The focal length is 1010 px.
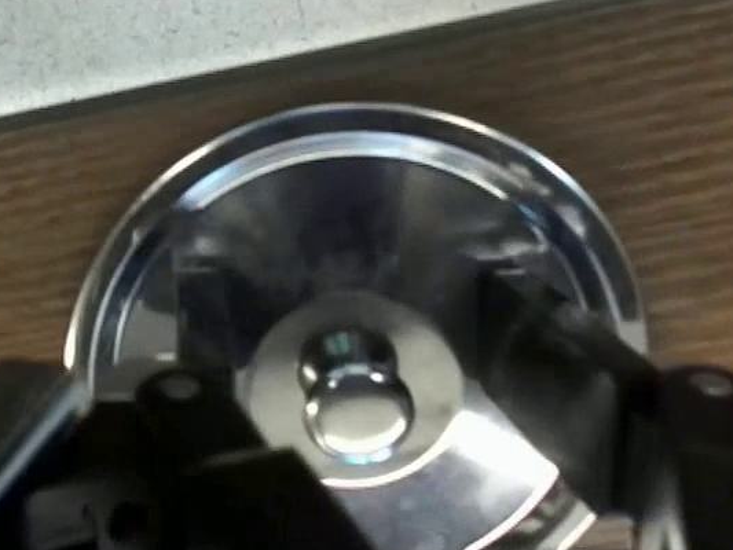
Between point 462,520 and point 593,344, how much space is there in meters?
0.054

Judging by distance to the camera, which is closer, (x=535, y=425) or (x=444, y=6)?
(x=535, y=425)

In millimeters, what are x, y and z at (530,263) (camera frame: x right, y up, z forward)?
(26, 2, 170)

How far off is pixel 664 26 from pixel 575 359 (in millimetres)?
56

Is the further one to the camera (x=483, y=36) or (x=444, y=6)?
(x=444, y=6)

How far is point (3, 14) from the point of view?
2.741 ft

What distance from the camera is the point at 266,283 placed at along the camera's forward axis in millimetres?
167

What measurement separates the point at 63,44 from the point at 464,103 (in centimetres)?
76.3

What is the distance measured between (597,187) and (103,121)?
0.082 meters

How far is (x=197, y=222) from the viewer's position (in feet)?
0.531

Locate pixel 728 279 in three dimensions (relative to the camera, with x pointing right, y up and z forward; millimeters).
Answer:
(59, 0, 181)

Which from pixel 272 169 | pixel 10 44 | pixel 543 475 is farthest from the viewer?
pixel 10 44

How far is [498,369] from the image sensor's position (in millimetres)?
175

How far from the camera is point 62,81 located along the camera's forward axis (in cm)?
86.8

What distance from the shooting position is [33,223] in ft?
0.545

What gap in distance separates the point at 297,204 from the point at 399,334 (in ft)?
0.093

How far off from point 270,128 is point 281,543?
86mm

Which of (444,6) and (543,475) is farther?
(444,6)

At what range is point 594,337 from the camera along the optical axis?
0.148 metres

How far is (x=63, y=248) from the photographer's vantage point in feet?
0.552

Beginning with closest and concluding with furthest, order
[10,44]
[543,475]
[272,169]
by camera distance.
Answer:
[272,169], [543,475], [10,44]

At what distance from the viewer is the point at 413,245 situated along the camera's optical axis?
0.547 ft

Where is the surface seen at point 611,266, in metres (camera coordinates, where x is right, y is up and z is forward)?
(0.039, 0.002, 0.173)
